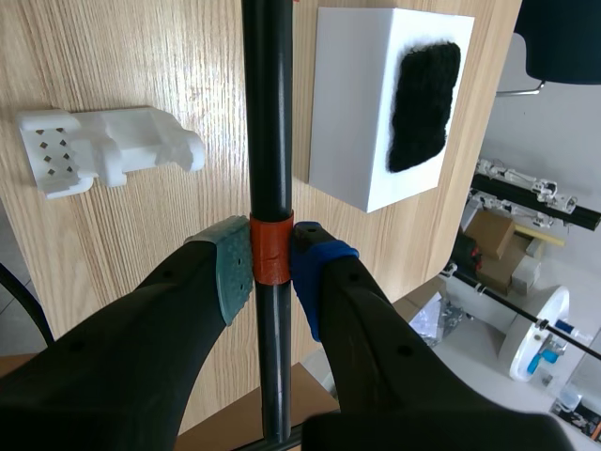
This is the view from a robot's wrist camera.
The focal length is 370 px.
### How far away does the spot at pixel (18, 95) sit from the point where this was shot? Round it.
About 0.20 m

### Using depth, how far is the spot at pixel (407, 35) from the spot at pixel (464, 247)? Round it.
About 2.16 m

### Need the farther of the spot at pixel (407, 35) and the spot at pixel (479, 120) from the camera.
The spot at pixel (479, 120)

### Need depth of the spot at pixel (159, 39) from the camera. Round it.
About 0.24 m

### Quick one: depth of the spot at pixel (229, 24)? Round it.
About 0.26 m

